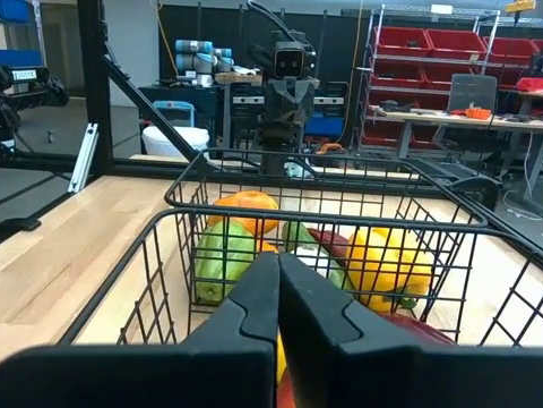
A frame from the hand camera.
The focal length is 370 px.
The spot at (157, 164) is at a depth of 79.2 cm.
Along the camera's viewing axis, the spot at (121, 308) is 36.0 cm out.
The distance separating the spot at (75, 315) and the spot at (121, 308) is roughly 4.3 cm.
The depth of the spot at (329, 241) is 45.7 cm.
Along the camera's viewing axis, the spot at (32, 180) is 311.2 cm out.
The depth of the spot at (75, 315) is 34.4 cm.
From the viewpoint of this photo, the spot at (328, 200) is 71.6 cm away.
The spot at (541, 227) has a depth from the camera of 291.8 cm.
